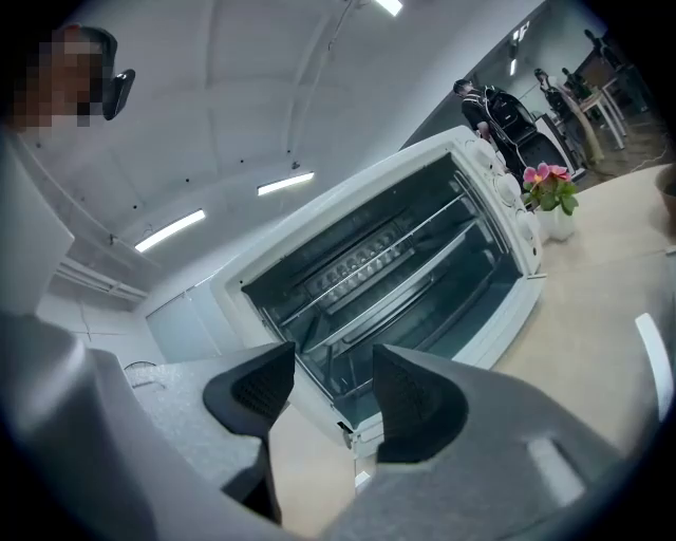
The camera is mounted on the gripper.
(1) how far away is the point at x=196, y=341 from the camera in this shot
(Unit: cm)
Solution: Estimated at 242.5cm.
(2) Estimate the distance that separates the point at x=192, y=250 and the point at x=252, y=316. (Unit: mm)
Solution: About 4372mm.
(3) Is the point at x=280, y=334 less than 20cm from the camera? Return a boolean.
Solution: true
